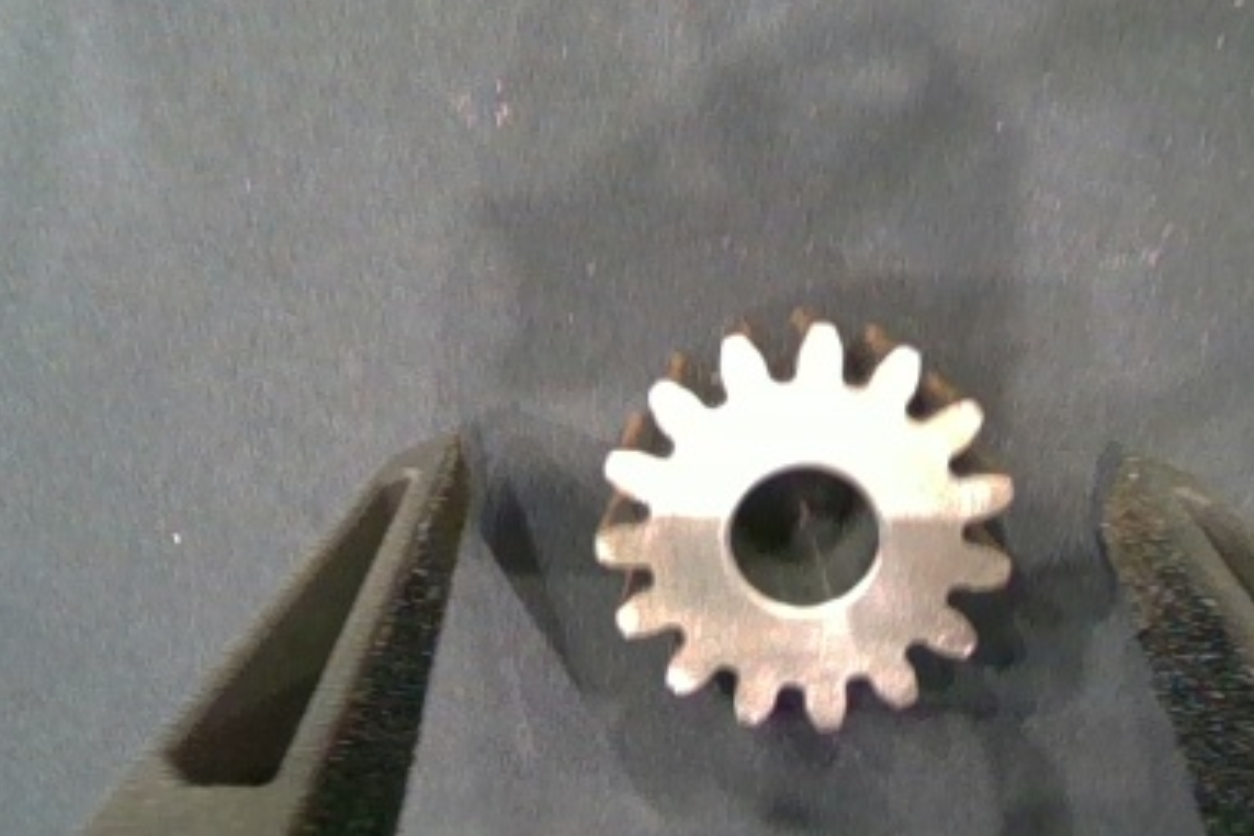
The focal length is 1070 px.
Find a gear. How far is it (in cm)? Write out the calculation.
Location: (804, 544)
Edges: (613, 505), (990, 538)
Size in pixels = sqrt((990 - 613)^2 + (538 - 505)^2) = 378 px
Real size ≈ 4.1 cm
Depth = focal length * real size / size in pixels = 1070 * 4.1 / 378 = 11.6 cm
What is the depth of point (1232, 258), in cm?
12.7
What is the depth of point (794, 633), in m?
0.112
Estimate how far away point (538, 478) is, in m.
0.134
